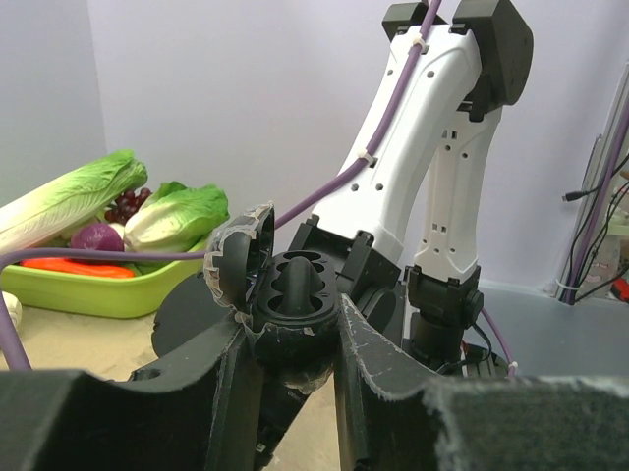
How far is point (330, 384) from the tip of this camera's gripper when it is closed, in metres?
0.369

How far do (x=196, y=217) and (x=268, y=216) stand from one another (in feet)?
1.768

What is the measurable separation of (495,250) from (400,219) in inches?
21.85

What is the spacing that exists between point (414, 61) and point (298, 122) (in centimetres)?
50.6

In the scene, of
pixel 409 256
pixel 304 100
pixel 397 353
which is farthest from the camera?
pixel 409 256

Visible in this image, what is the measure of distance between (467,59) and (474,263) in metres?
0.241

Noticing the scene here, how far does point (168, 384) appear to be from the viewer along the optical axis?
6.4 cm

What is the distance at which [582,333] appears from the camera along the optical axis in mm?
625

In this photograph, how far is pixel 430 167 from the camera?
40.6 cm

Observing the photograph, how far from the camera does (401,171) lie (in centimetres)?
27.5

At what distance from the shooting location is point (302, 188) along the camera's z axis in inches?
31.96

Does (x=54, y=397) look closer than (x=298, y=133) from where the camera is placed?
Yes

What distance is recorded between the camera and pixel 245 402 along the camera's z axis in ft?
0.303

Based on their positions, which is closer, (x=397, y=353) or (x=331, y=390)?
(x=397, y=353)

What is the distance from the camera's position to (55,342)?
0.507 m

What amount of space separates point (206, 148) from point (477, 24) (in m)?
0.669

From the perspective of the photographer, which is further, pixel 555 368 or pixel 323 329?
pixel 555 368

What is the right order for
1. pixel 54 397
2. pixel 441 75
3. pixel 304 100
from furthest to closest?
pixel 304 100 > pixel 441 75 > pixel 54 397

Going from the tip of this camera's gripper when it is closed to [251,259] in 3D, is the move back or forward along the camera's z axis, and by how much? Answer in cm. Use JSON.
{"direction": "back", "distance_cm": 4.6}

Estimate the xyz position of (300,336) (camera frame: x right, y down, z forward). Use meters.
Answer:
(-0.005, 0.025, 0.099)

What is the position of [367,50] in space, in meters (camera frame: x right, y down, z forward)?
(0.085, -0.345, 0.697)

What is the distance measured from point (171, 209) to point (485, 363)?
531 mm

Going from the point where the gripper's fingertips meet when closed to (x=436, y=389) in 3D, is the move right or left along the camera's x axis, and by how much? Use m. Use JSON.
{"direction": "right", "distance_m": 0.018}

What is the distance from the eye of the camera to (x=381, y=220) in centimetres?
26.4

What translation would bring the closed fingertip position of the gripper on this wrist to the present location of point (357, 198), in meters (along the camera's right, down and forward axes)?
(0.034, -0.053, 0.127)

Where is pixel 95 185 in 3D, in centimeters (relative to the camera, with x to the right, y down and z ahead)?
(-38.7, -9.1, 65.3)

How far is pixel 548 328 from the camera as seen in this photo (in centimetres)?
63.0
